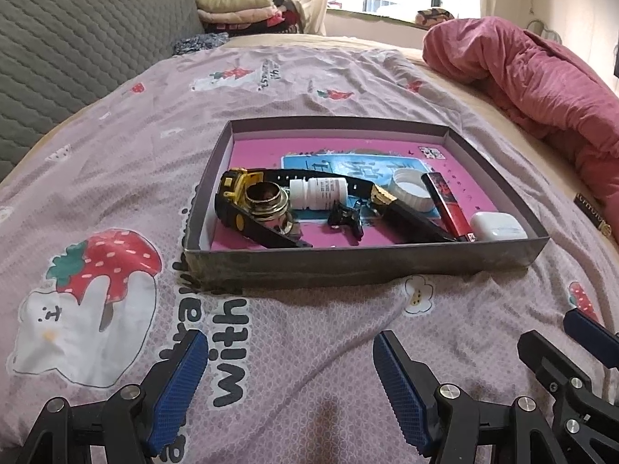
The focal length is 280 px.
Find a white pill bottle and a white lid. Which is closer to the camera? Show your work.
White pill bottle: pixel (320, 189), depth: about 22.0 cm
White lid: pixel (409, 185), depth: about 24.7 cm
Compare the depths: 22.0 < 24.7
Closer: white pill bottle
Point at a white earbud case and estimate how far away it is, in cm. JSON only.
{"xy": [498, 224], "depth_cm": 19.9}
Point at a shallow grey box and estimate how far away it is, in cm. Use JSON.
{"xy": [367, 260], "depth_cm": 17.8}
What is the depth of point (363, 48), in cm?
101.7
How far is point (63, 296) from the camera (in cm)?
17.1
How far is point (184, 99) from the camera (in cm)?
45.8
